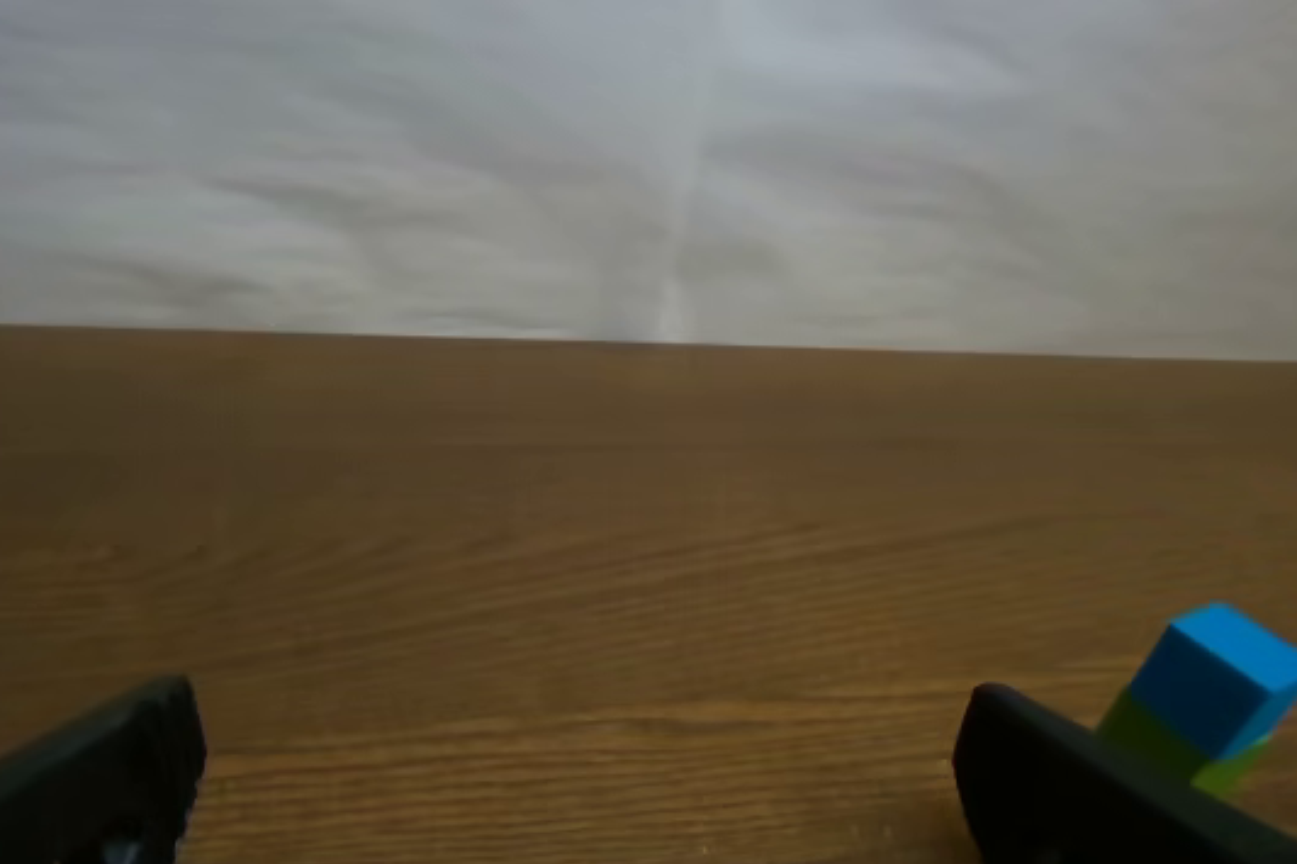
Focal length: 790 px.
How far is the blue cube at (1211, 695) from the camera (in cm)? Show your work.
Actual span ≈ 4.1 cm
Edge pixels: (1184, 737), (1258, 626)
Apparent span = √((1258 − 1184)² + (737 − 626)²) = 133 px
Distance from the camera = focal length × actual span ÷ apparent span = 790 × 4.1 ÷ 133 = 24.4 cm
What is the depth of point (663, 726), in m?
0.325
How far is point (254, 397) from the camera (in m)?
0.515
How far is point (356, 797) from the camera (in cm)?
28.0
